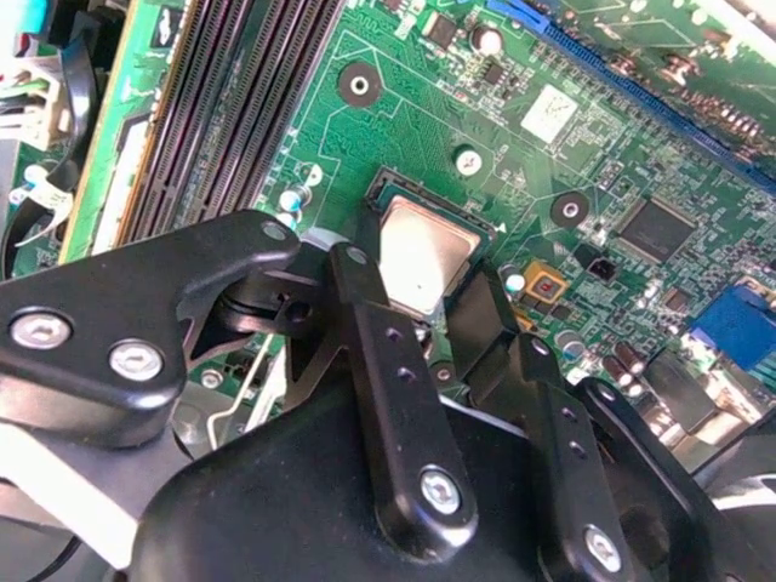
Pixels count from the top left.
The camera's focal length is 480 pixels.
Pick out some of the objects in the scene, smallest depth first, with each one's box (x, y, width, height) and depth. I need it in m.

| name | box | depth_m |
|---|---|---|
| green RAM module | [59, 0, 129, 263] | 0.104 |
| white wire connector | [0, 56, 72, 96] | 0.115 |
| green motherboard | [257, 0, 519, 355] | 0.135 |

